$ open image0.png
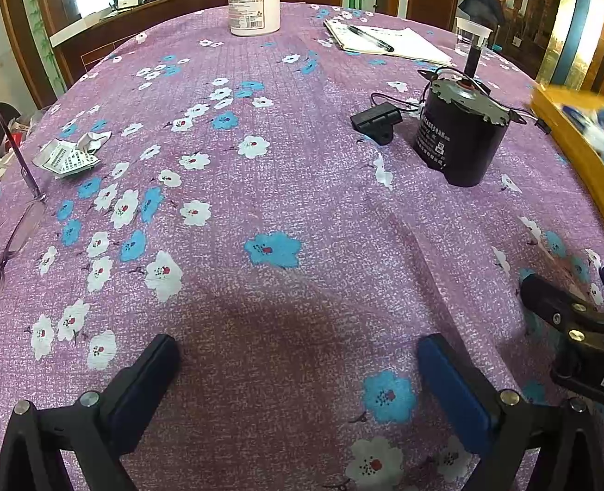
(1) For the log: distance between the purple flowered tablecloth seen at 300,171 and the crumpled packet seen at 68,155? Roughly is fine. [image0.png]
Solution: 0.20 metres
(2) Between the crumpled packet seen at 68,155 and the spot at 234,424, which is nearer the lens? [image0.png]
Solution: The spot at 234,424
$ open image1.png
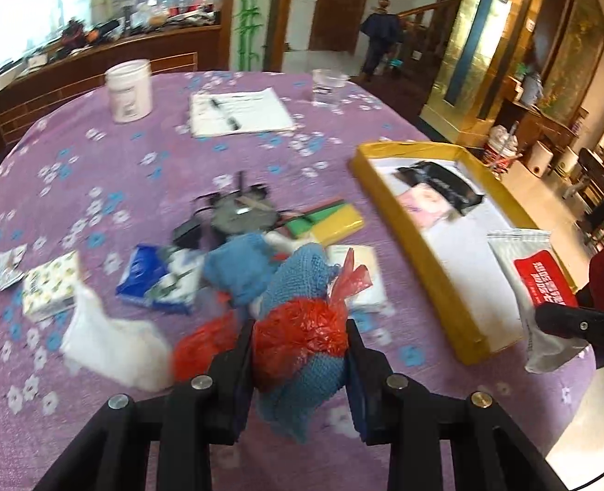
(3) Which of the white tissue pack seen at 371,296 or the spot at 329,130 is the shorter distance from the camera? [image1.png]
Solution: The white tissue pack seen at 371,296
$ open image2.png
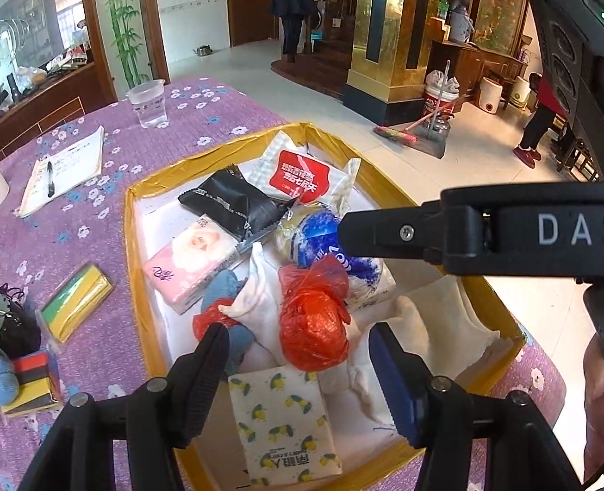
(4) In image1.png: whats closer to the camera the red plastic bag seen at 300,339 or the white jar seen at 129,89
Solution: The red plastic bag
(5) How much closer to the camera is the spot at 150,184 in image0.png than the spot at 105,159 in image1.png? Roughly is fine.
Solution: 0.19 metres
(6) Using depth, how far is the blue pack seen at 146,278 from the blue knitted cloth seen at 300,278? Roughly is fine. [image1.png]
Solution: 0.17 metres
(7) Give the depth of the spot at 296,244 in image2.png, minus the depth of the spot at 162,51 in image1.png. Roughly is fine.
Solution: -0.63 metres
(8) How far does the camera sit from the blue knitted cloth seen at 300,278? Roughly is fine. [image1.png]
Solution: 0.11 metres
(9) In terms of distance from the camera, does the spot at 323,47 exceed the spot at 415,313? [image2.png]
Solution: Yep
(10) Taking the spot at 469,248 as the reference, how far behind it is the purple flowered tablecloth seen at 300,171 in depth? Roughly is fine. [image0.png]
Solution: 0.03 metres
